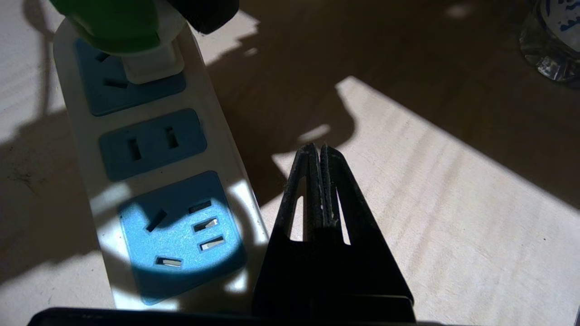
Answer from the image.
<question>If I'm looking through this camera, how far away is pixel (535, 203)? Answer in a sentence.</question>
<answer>Looking through the camera, pixel (535, 203) is about 6.4 inches away.</answer>
